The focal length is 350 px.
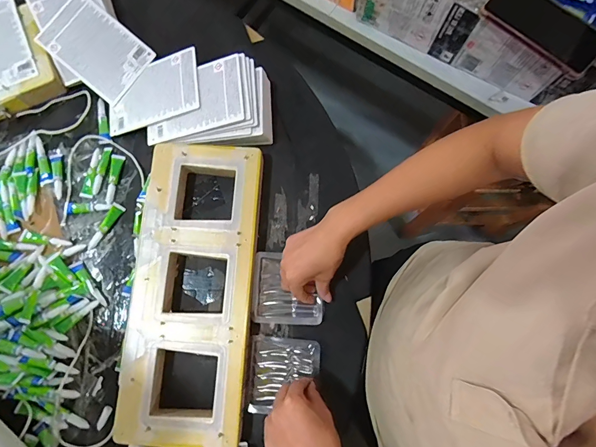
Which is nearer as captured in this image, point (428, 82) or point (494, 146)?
point (494, 146)

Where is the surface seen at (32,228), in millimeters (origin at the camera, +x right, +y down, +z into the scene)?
(-419, 8, 532)

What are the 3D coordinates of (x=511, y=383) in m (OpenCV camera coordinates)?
(0.138, 0.104, 0.231)

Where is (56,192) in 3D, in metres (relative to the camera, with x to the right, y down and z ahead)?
(-0.392, -0.049, 0.549)

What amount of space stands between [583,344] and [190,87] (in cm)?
55.9

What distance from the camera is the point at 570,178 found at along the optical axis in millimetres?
267

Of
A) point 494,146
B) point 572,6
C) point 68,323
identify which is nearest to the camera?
point 494,146

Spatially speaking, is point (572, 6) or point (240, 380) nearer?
point (240, 380)

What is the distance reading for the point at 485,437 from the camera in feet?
0.772

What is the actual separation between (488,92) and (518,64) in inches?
2.72

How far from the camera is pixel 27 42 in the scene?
0.567 meters

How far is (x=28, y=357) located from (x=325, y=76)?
133.4 cm

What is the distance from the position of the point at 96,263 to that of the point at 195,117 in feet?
0.902

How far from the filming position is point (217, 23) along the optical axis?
0.625 metres

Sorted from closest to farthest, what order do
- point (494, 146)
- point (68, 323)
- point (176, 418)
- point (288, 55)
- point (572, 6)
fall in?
point (494, 146)
point (176, 418)
point (68, 323)
point (572, 6)
point (288, 55)

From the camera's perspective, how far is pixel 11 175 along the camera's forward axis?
54.3 cm

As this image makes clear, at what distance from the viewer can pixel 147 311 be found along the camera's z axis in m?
0.477

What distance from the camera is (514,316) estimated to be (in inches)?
9.50

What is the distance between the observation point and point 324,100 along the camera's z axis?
142.0cm

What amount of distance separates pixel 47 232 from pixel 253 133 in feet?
1.177

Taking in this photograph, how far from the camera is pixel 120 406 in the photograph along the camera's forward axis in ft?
1.479

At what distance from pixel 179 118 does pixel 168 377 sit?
0.394 meters

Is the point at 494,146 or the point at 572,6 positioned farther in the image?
the point at 572,6
